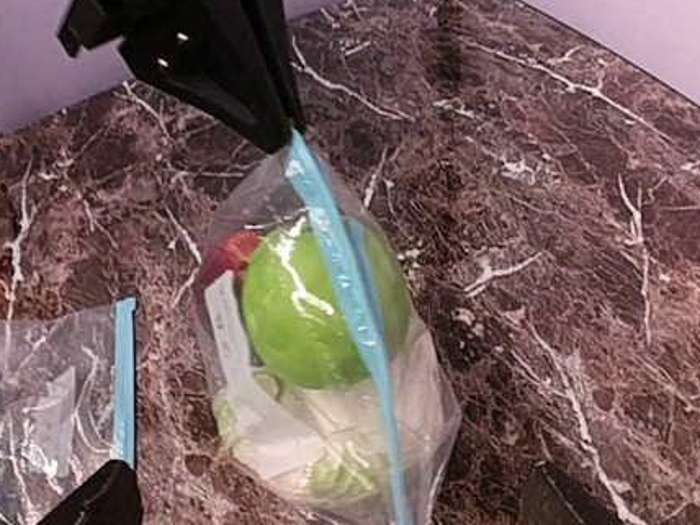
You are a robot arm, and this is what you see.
Compute the lateral displacement of the green apple near (291, 309) from the center of the fingertips. (in meters) Answer in JSON. Use signs: + is left.
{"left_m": 0.016}
fingertips to the green apple near (291, 309), forward component along the tool axis only? (in meters) Answer in JSON.
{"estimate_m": 0.125}
